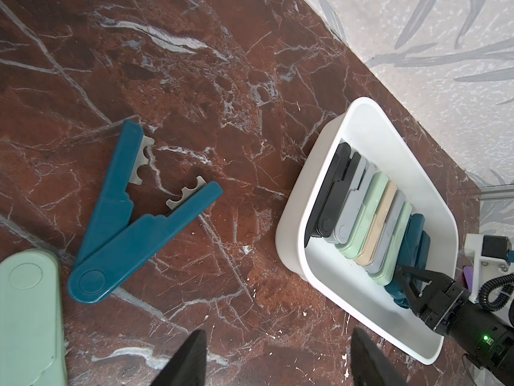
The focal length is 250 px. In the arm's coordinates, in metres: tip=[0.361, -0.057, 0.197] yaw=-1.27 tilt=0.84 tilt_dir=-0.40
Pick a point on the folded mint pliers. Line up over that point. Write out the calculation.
Folded mint pliers: at (26, 326)
Spot straight below the gripper: (166, 279)
Gap right in the image ≈ -0.093 m
Gap up in the image ≈ -0.018 m
Image right, in the arm's axes = (cos(yaw), sin(yaw)) = (cos(-1.27), sin(-1.27)) = (0.296, -0.955)
Image up, in the arm's axes = (-sin(yaw), cos(yaw)) = (0.955, 0.296)
Move = gap right × image right + gap up × image up = -0.093 × (0.296, -0.955) + (-0.018) × (0.955, 0.296) = (-0.045, 0.083) m
New position = tip + move = (0.361, -0.057) + (-0.045, 0.083) = (0.316, 0.026) m
Distance to move = √((-0.045)² + 0.083²) = 0.094 m
Lined up already (within 0.02 m)? 0.094 ≥ 0.02, so no
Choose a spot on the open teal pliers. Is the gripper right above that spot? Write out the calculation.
Open teal pliers: at (127, 226)
Spot straight below the gripper: (166, 279)
Gap right in the image ≈ -0.038 m
Gap up in the image ≈ 0.045 m
Image right, in the arm's axes = (cos(yaw), sin(yaw)) = (cos(-1.27), sin(-1.27)) = (0.296, -0.955)
Image up, in the arm's axes = (-sin(yaw), cos(yaw)) = (0.955, 0.296)
Move = gap right × image right + gap up × image up = -0.038 × (0.296, -0.955) + 0.045 × (0.955, 0.296) = (0.032, 0.050) m
New position = tip + move = (0.361, -0.057) + (0.032, 0.050) = (0.393, -0.007) m
Distance to move = √(0.032² + 0.050²) = 0.059 m
Lined up (within 0.02 m)? 0.059 ≥ 0.02, so no
